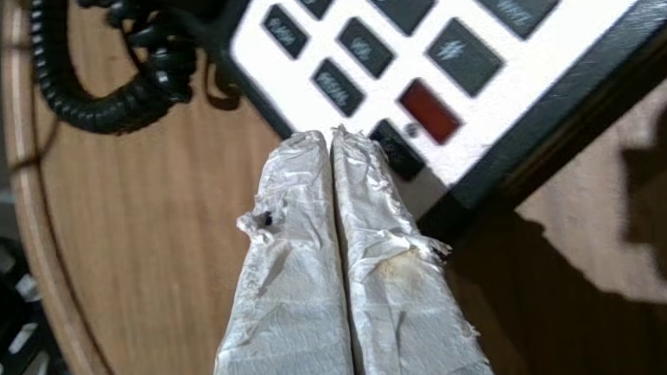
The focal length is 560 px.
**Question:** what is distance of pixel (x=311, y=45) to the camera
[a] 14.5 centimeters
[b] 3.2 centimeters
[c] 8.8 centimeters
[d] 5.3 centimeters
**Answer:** [a] 14.5 centimeters

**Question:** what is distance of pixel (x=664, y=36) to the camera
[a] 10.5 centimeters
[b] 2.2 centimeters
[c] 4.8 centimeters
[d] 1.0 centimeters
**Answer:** [a] 10.5 centimeters

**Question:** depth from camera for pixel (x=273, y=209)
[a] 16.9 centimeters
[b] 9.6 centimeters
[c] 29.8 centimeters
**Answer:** [b] 9.6 centimeters

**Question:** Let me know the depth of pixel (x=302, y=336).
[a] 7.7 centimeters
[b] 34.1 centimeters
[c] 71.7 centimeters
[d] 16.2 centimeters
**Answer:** [a] 7.7 centimeters

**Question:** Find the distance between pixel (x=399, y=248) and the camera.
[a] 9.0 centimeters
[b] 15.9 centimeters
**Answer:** [a] 9.0 centimeters

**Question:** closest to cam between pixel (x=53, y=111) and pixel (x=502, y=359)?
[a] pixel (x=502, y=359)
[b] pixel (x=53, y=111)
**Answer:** [a] pixel (x=502, y=359)

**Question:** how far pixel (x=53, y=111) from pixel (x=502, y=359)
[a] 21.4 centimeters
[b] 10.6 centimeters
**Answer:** [a] 21.4 centimeters

